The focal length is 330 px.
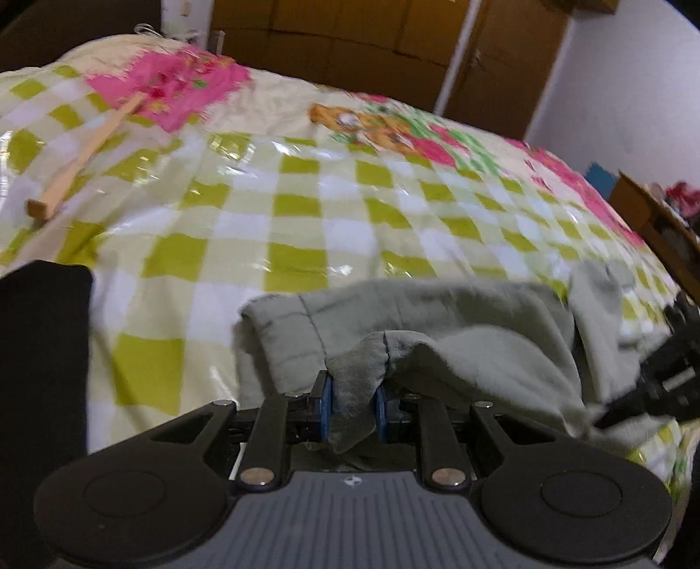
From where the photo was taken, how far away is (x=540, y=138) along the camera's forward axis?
8.535 feet

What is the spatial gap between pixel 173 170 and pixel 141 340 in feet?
0.693

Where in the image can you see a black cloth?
[44,350]

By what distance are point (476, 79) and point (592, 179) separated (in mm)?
1369

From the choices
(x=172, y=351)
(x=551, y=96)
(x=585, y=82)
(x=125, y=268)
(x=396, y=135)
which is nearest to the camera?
(x=172, y=351)

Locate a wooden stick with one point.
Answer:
(82, 163)

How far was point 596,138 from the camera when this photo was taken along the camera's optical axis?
1883mm

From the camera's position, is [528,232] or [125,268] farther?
[528,232]

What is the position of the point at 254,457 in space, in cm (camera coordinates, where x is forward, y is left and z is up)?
(6.6, 2.2, -3.5)

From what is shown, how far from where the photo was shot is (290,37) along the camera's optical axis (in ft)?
5.285

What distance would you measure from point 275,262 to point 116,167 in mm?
216

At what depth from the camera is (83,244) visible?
227mm

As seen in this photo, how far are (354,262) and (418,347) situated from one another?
0.183m

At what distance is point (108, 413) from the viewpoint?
16.3 cm

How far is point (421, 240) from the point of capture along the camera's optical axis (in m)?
0.361

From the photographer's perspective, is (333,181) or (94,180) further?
(333,181)

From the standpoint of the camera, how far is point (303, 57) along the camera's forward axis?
5.679 feet

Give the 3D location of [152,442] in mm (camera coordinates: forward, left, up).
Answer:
(64, 49, -34)

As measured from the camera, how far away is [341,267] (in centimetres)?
30.0
